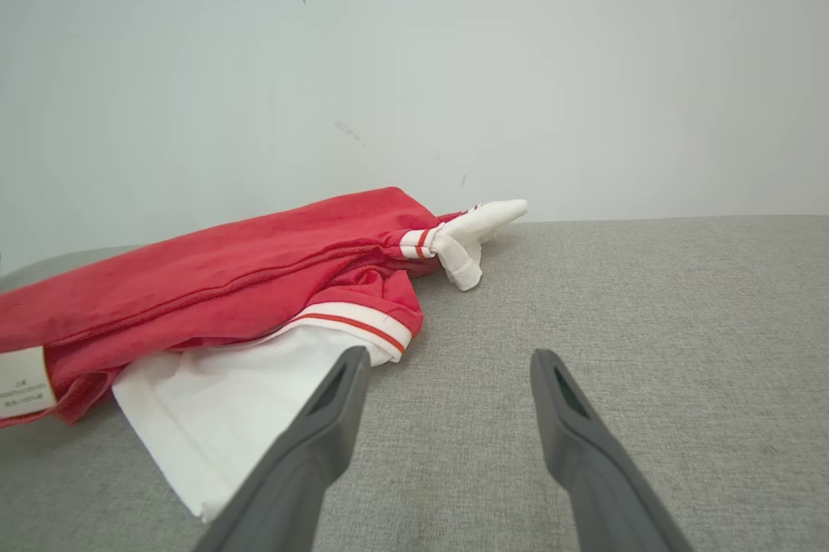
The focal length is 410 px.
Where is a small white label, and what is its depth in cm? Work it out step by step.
Pixel: (14, 367)
Opposite edges: (14, 352), (27, 413)
Size in the image = sqrt((27 - 14)^2 + (413 - 352)^2) = 62 px
True size ≈ 3.0 cm
Distance = focal length * true size / size in the image = 410 * 3.0 / 62 = 19.8 cm
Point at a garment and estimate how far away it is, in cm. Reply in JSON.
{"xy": [208, 287], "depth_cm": 21.3}
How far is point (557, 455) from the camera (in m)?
0.085
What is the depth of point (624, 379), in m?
0.204
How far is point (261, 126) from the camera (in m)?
0.588
